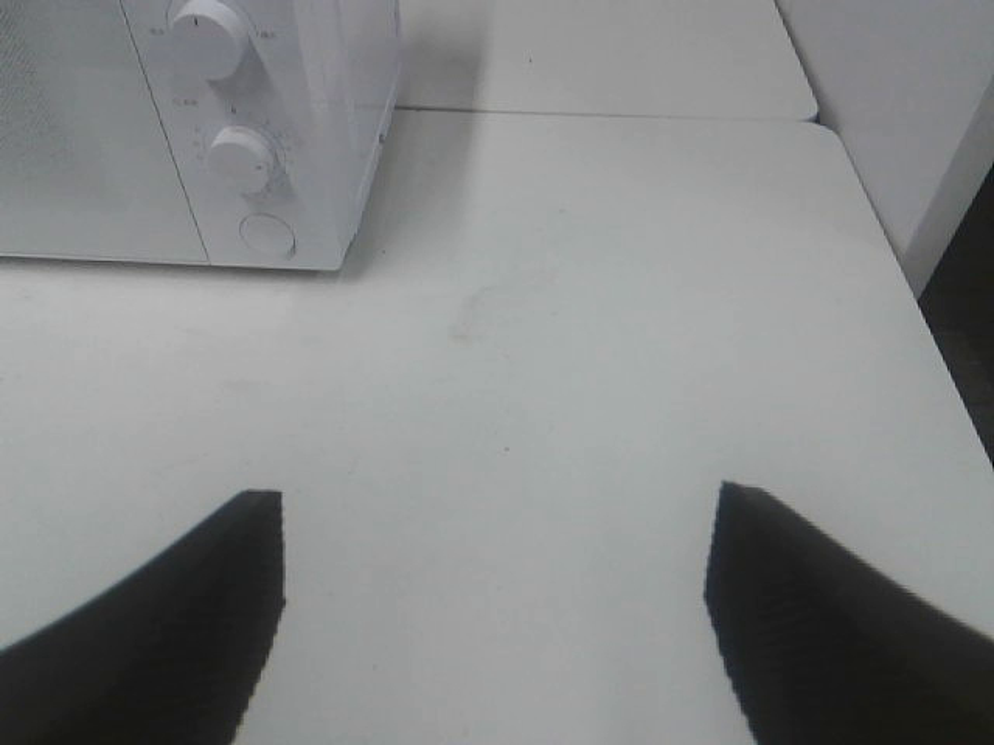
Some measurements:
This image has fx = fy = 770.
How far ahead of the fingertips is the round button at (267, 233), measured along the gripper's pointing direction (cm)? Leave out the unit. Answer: 41.2
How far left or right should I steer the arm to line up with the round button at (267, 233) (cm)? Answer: 14.4 to the left
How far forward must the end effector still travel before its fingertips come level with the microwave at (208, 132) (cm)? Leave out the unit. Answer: 38.1
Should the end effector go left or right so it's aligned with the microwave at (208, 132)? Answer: left
